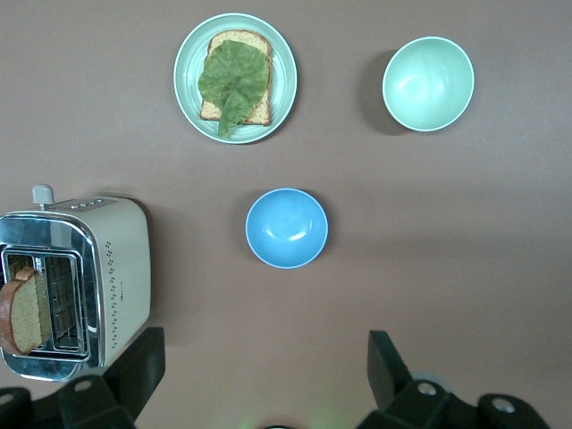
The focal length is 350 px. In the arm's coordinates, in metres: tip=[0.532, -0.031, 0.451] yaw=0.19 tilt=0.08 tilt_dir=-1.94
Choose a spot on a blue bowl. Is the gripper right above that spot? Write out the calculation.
Blue bowl: at (287, 221)
Spot straight below the gripper: (294, 213)
Error right in the picture: about -0.013 m
Error up in the picture: about -0.013 m
Picture right, in the arm's axes = (cos(yaw), sin(yaw)) = (cos(0.19), sin(0.19)) = (0.982, 0.189)
Picture up, in the arm's axes = (-sin(yaw), cos(yaw)) = (-0.189, 0.982)
Move = error right * picture right + error up * picture up = -0.013 * (0.982, 0.189) + (-0.013) * (-0.189, 0.982) = (-0.010, -0.015) m
New position = tip + move = (0.532, -0.031) + (-0.010, -0.015) = (0.522, -0.046) m
Distance to move = sqrt((-0.010)^2 + (-0.015)^2) = 0.018 m
Lined up (within 0.02 m)? 0.018 < 0.02, so yes
